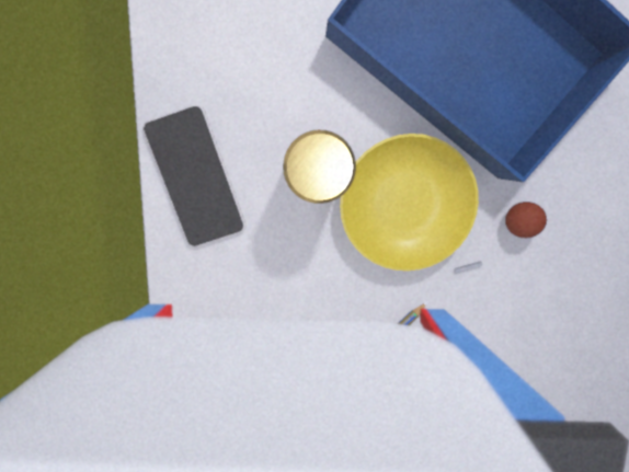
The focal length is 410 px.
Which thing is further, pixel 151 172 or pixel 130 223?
pixel 130 223

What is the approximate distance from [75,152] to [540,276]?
1320mm

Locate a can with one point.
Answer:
(319, 167)

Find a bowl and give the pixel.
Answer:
[410, 203]

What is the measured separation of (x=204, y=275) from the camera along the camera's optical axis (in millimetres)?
508

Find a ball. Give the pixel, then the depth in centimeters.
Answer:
[526,219], 45.8 centimeters

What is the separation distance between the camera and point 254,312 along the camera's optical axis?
519 mm

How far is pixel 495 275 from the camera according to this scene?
51.3 centimetres

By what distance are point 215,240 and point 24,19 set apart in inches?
47.54

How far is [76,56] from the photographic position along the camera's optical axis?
1.211 metres

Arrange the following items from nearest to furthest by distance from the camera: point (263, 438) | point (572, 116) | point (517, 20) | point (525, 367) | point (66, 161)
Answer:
point (263, 438) → point (572, 116) → point (517, 20) → point (525, 367) → point (66, 161)

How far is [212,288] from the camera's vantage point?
1.678 ft

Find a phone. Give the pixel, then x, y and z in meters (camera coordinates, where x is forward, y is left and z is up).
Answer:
(194, 175), at (0.475, 0.141, 0.070)

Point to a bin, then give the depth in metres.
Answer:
[488,54], 0.458 metres

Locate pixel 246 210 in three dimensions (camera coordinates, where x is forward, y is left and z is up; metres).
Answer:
(0.492, 0.084, 0.030)

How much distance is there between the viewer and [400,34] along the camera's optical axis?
0.452m

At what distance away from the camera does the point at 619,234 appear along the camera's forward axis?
1.655 ft

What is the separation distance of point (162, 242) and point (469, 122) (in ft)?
1.284

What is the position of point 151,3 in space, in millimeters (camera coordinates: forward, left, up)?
(445, 180, 256)

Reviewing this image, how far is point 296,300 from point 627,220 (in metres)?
0.412

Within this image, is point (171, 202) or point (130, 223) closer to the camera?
point (171, 202)

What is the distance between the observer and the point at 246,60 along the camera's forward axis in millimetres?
458
